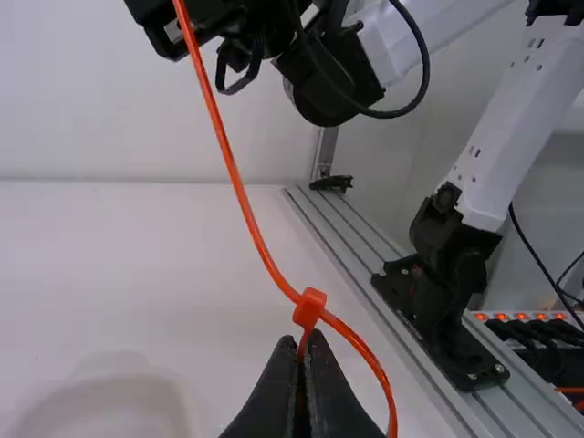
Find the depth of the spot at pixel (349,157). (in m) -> 0.937 meters
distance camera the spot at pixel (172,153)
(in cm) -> 81.2 centimeters
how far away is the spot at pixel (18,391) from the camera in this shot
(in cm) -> 33.4 centimeters
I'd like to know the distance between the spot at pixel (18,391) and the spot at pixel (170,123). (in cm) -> 58.4 centimeters
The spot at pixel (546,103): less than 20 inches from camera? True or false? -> True
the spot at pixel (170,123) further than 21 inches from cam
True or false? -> True
